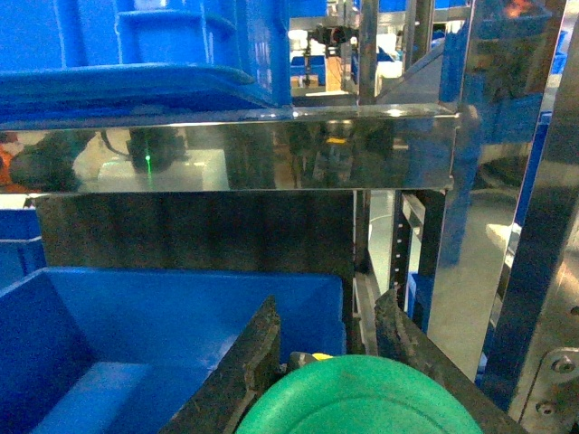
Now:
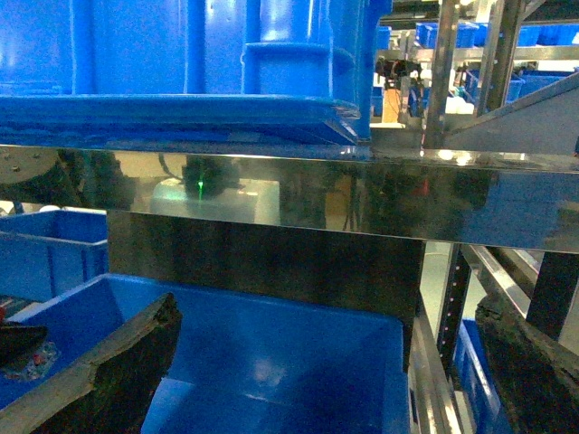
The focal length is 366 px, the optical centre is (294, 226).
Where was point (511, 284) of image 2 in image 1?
hidden
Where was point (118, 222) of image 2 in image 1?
[51, 214]
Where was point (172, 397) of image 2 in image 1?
[128, 379]
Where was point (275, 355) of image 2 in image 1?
[227, 325]
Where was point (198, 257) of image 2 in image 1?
[139, 239]
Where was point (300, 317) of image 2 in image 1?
[246, 286]
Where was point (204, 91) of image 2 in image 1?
[85, 63]
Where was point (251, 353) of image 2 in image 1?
[204, 327]
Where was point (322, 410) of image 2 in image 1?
hidden
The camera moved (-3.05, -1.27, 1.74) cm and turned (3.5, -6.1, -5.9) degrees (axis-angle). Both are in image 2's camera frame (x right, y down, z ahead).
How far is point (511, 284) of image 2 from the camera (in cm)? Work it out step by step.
Match in image 1: hidden, so can't triangulate
Depth by eye ≈ 53.8 cm
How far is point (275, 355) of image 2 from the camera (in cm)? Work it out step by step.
Match in image 1: (227, 325)
Lens distortion: small
Corrected for the turn = (227, 325) rotated by (-3.5, 6.1, 5.9) degrees = (255, 342)
Shift in x = 255 − 275 = -20 px
Pixels from centre = 255 − 294 = -39 px
Depth = (focal length × move right − pixels from centre × move ahead) ÷ shift = (366 × (-3.05) − (-39) × 1.74) ÷ (-20) = (-1116.3 − (-67.86)) ÷ (-20) = -1048.44 ÷ (-20) = 52.4 cm
